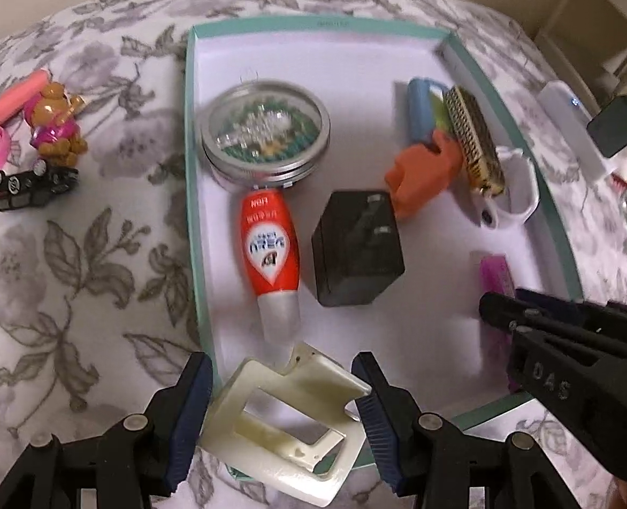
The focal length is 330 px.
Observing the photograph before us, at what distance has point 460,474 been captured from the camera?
0.182ft

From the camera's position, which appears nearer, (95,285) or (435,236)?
(95,285)

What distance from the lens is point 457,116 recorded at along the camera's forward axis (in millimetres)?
191

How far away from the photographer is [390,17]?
27.9 cm

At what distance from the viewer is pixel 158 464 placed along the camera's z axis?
0.059 meters

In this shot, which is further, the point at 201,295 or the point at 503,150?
the point at 503,150

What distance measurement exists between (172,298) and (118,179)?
90mm

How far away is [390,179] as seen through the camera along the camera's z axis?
19.0cm

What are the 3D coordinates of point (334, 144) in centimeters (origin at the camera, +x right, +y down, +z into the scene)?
(1.4, -7.1, 20.3)

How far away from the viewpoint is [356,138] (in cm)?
20.8

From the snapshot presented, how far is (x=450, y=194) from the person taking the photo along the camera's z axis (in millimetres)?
204

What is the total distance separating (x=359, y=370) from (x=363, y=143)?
5.87 inches

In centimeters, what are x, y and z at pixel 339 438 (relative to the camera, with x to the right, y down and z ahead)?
(1.1, 6.7, 10.7)

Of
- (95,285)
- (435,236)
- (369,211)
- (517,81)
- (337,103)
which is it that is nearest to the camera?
(369,211)

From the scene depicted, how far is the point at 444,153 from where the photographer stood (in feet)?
0.612

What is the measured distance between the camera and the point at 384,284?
0.136 metres

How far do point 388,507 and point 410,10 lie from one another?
1.499 ft

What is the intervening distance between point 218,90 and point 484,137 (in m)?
0.184

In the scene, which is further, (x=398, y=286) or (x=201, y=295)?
(x=398, y=286)

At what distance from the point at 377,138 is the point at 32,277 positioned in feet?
0.805

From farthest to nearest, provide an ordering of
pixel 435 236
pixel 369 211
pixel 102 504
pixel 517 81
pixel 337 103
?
pixel 517 81
pixel 337 103
pixel 435 236
pixel 369 211
pixel 102 504

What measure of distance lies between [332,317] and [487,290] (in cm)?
9.8

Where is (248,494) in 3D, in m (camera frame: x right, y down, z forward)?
(-0.030, 0.122, 0.133)
